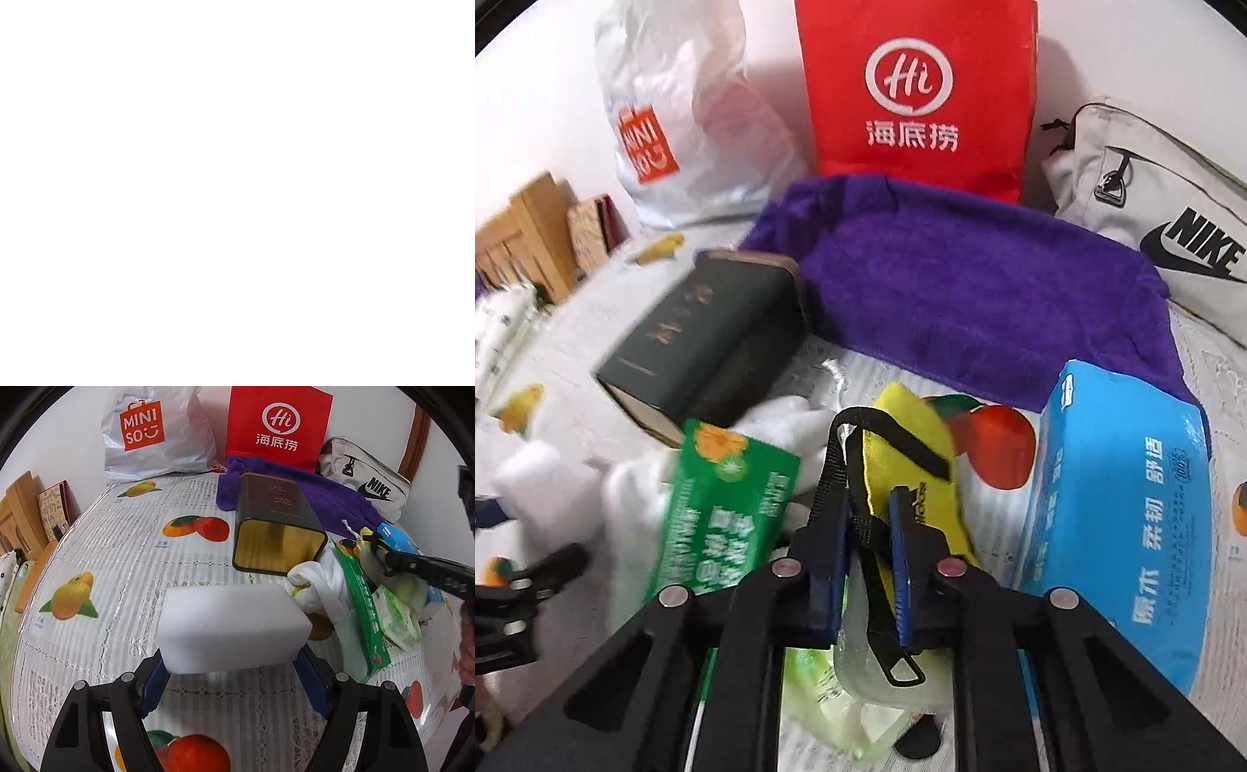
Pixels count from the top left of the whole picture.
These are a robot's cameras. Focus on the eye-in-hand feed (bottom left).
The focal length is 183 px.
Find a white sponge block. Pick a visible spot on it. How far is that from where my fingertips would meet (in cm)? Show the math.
Where the fingertips would meet: pixel (234, 639), depth: about 13.1 cm
White sponge block: pixel (232, 620), depth: about 8.8 cm
Forward = object depth - fingertip depth = 8.8 - 13.1 = -4.3 cm
Right of the fingertips: about -0.1 cm
Down from the fingertips: about -2.1 cm
Straight-line distance = sqrt(forward^2 + right^2 + down^2) = sqrt((-4.3)^2 + (-0.1)^2 + (-2.1)^2) = 4.8 cm
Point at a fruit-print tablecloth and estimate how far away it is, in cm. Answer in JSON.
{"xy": [119, 552], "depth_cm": 17.6}
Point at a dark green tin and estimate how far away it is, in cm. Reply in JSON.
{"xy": [273, 520], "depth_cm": 13.2}
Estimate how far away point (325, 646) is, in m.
0.140
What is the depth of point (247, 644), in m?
0.087
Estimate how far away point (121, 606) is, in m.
0.140
